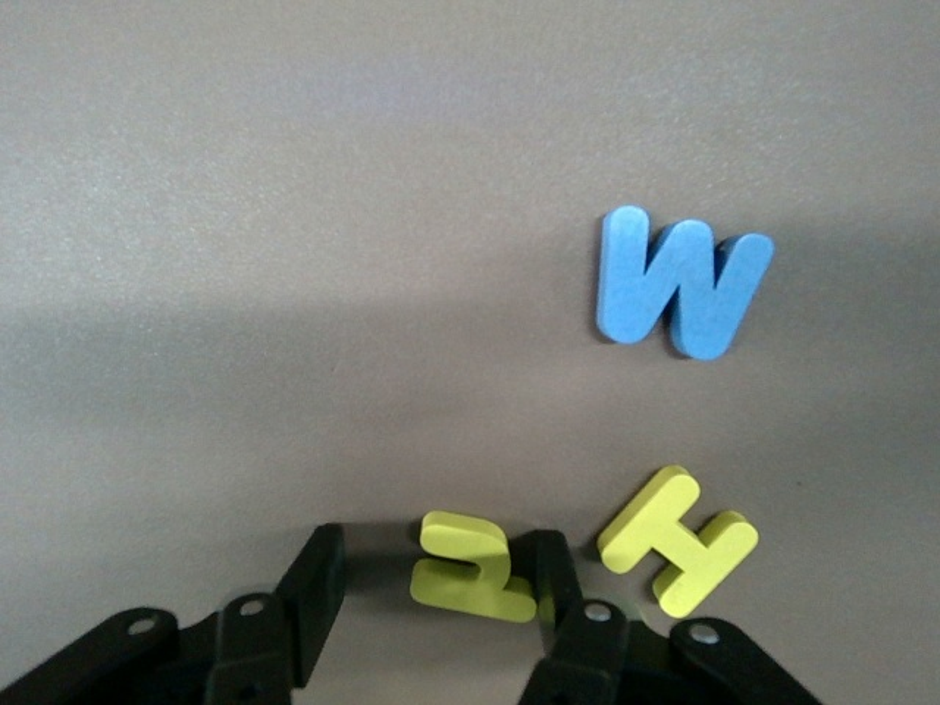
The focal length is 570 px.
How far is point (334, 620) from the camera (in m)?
0.153
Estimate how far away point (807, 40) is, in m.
0.128
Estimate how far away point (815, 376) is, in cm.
14.3
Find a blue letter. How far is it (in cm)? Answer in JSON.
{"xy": [716, 282], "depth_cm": 13.3}
